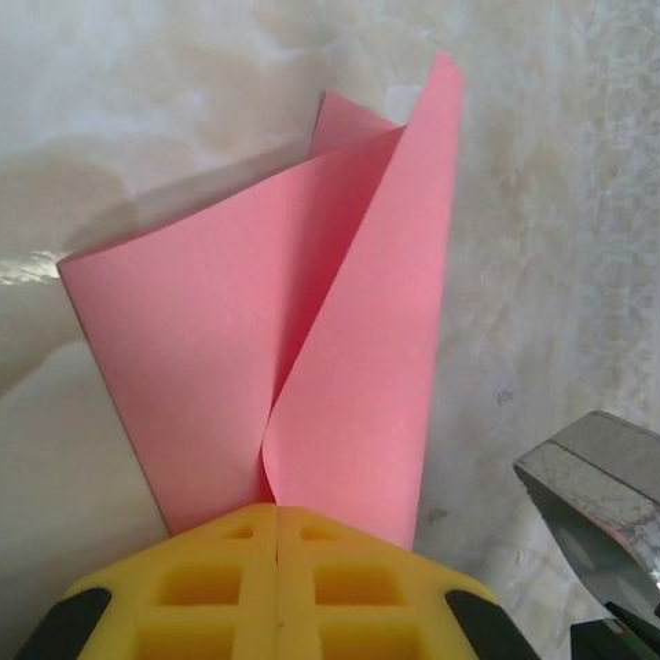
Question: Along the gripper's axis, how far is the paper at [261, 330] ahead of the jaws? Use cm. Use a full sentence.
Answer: Ignoring sideways offset, the paper at [261, 330] is ahead of the fingertips along the approach axis by 0.9cm.

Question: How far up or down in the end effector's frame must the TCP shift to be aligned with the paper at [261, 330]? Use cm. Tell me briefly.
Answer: Move 3.4cm up.

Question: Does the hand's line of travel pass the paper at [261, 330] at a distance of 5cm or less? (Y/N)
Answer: Y

